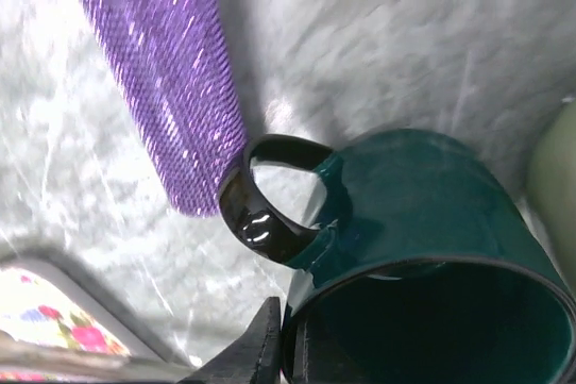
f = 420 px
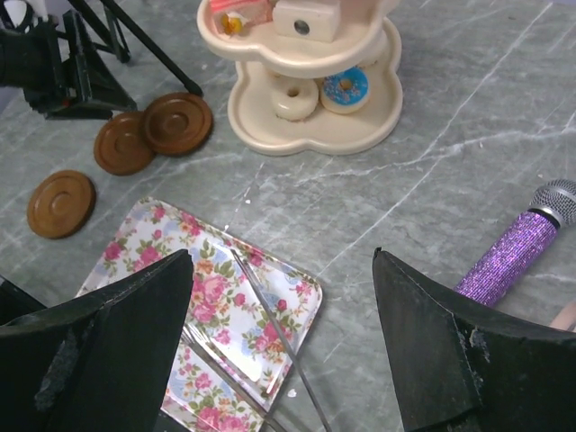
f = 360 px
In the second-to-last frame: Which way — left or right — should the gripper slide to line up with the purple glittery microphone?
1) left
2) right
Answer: 1) left
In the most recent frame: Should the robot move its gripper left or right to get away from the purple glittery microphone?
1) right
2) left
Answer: 2) left
